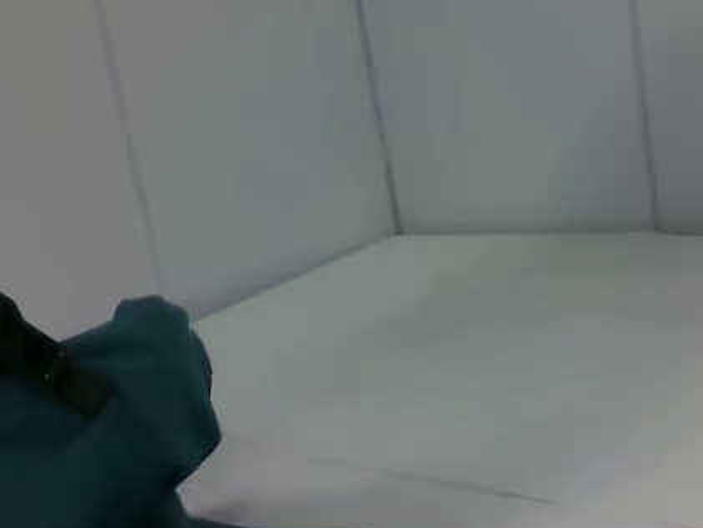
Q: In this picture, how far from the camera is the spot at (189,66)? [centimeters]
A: It's roughly 115.4 centimeters from the lens.
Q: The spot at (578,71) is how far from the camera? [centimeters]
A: Estimated at 113.4 centimeters.
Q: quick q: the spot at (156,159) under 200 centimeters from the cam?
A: yes
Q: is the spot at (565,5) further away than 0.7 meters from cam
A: yes
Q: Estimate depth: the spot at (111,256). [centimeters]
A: Its depth is about 110.0 centimeters.
